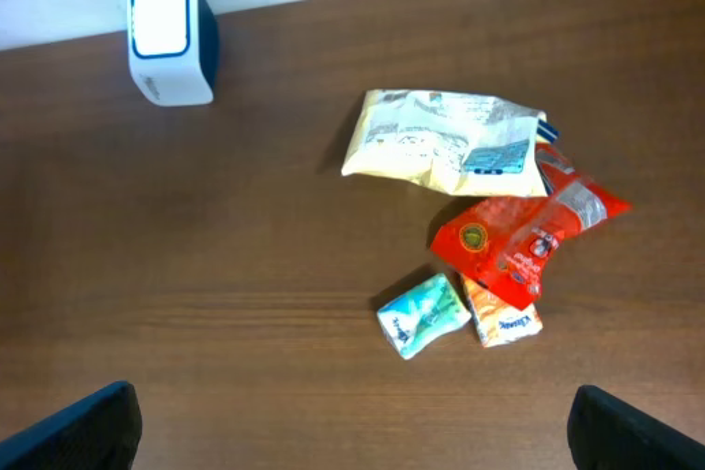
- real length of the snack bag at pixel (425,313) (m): 0.074
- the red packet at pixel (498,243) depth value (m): 0.404
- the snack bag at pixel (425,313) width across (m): 0.049
